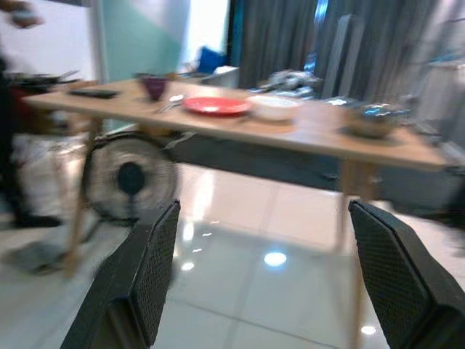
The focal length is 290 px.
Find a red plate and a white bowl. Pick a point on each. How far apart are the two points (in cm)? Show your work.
Red plate: at (216, 106), depth ≈ 90.0 cm
White bowl: at (276, 107), depth ≈ 85.0 cm
Offset in the image plane ≈ 17.9 cm
Depth offset = 90.0 − 85.0 = 5.0 cm
Straight-line distance = √(offset in the image plane² + depth offset²) = √(17.9² + 5.0²) = 18.6 cm
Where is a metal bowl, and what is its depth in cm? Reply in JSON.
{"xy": [373, 120], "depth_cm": 79.2}
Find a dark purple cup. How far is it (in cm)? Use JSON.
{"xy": [154, 86], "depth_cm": 91.1}
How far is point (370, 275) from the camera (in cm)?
9.2
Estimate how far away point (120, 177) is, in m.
0.97
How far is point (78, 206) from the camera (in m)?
0.97
